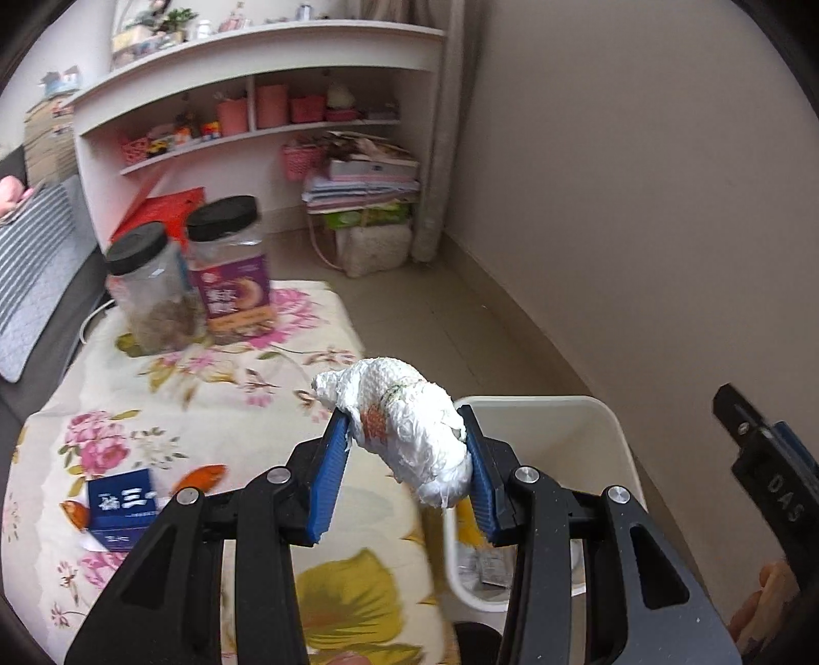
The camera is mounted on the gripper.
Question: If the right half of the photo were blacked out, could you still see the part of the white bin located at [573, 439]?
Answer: no

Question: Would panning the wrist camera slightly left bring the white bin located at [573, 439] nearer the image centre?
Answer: no

